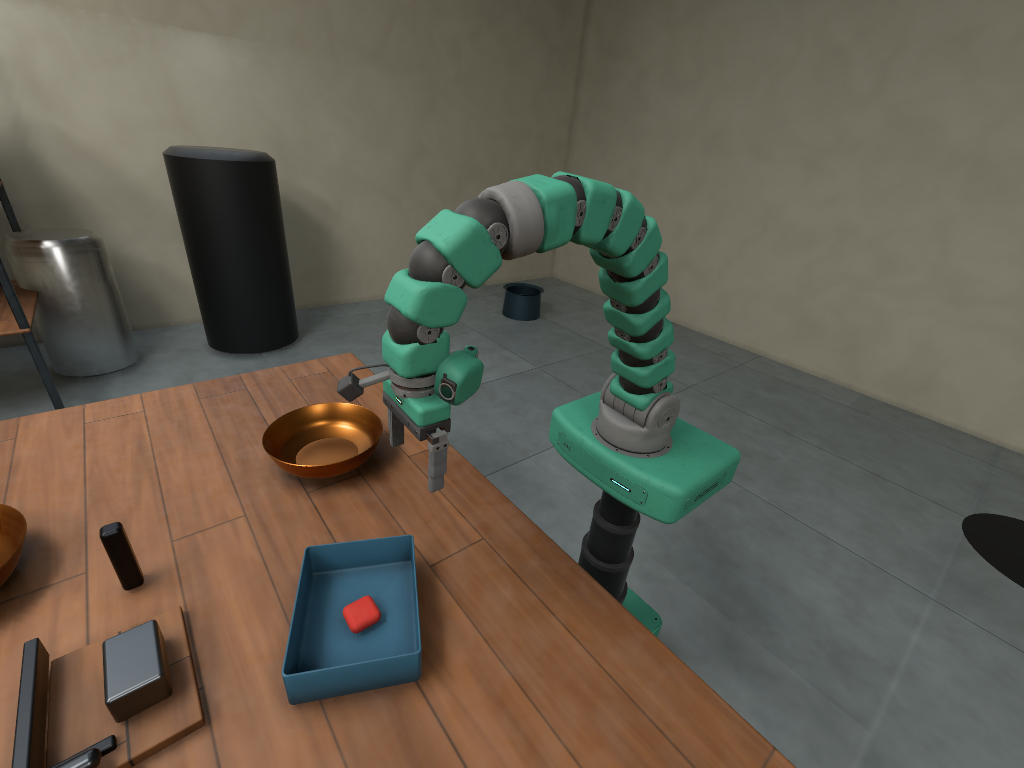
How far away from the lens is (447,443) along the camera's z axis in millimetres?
596

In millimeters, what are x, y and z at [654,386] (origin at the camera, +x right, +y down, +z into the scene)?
(293, 5, 937)

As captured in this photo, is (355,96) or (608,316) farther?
(355,96)

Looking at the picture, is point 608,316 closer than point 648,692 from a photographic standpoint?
No

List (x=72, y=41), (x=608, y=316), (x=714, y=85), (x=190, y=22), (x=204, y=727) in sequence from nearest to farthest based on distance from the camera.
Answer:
1. (x=204, y=727)
2. (x=608, y=316)
3. (x=72, y=41)
4. (x=190, y=22)
5. (x=714, y=85)

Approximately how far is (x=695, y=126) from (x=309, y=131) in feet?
11.353

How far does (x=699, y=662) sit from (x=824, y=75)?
165.12 inches

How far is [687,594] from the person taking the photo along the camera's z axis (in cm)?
187.1

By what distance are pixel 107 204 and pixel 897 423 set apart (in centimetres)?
586.6

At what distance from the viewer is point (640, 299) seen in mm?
778

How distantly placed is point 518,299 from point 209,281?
100.11 inches

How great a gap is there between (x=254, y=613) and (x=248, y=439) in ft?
1.690

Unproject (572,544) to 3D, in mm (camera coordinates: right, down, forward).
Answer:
(272, 721, 2051)

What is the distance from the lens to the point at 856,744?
1.433m

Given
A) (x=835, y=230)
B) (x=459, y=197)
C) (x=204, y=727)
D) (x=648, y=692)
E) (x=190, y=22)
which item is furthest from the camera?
(x=459, y=197)

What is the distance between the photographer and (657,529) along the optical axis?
2182mm

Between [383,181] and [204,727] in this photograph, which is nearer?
[204,727]

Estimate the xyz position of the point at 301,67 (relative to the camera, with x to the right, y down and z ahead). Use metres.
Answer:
(-1.634, -2.457, 3.542)

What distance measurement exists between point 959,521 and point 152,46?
18.452 feet

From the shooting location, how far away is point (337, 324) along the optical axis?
4059 mm

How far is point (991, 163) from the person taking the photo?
2.934m

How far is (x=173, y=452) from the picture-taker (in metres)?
1.062

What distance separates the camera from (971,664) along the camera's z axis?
1710 mm
